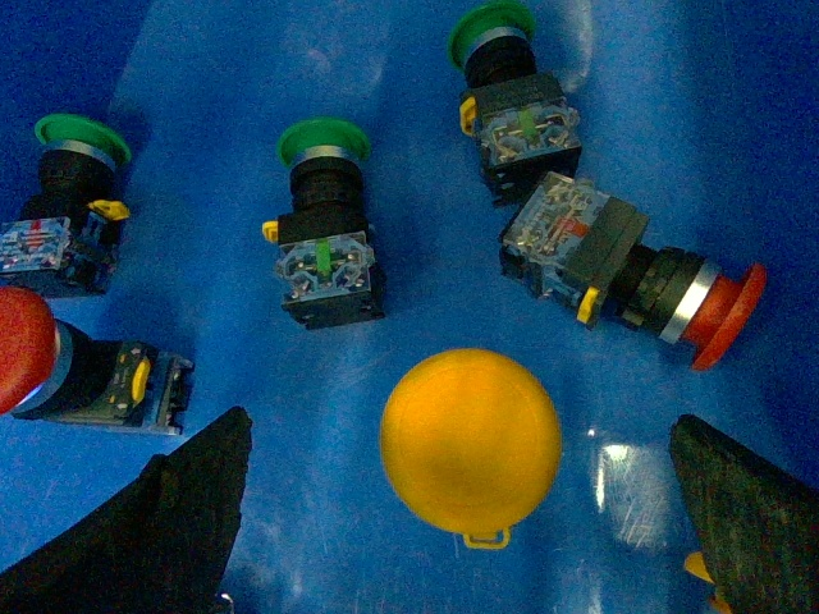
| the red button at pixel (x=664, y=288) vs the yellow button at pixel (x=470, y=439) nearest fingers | the yellow button |
